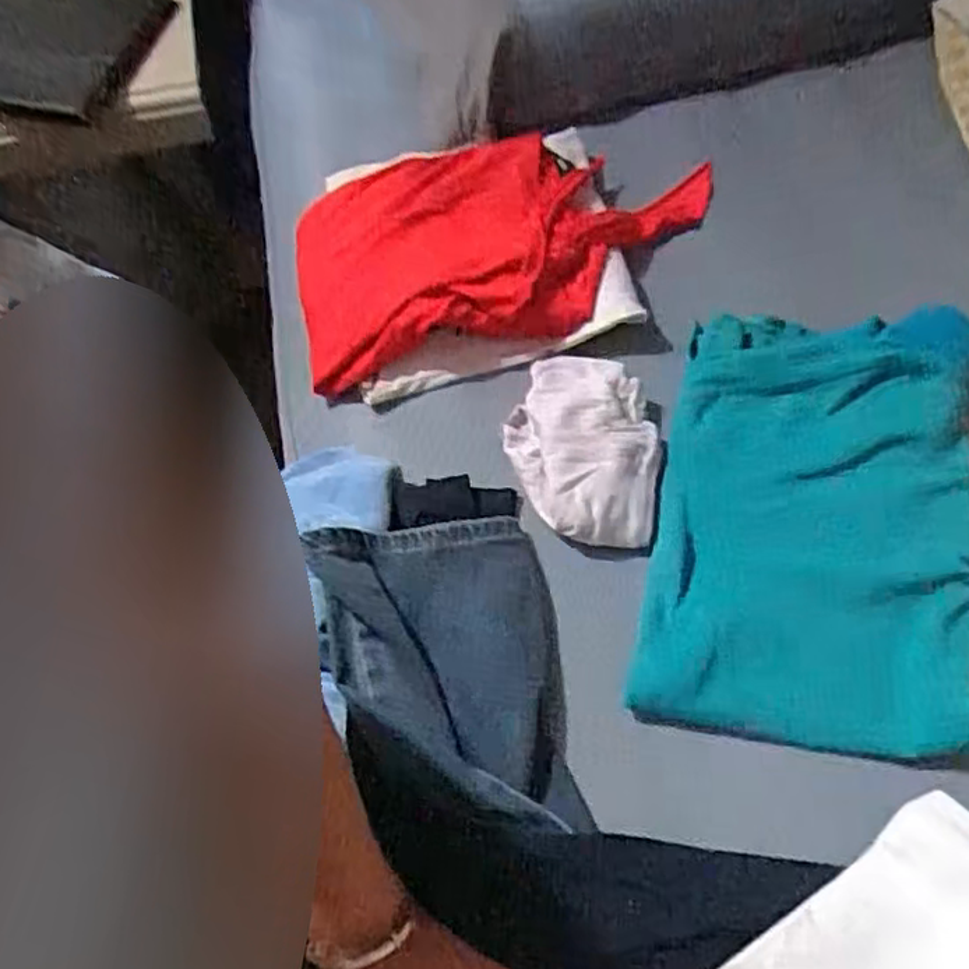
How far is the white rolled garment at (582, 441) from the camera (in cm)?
63.3
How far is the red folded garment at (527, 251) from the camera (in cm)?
73.3
